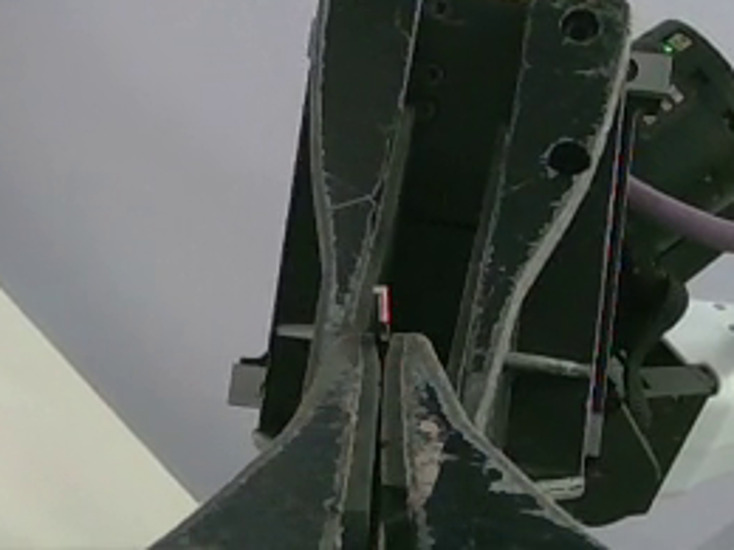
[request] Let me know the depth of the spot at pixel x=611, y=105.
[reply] That's 21.2 centimeters.
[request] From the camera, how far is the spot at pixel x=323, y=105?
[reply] 21.5 centimeters, roughly.
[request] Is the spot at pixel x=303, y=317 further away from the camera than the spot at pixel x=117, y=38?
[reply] no
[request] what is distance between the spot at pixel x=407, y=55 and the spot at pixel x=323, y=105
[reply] I get 2.0 centimeters.
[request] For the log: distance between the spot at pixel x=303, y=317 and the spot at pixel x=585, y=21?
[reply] I get 8.4 centimeters.
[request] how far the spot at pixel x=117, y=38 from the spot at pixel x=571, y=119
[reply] Best guess: 65.2 centimeters.
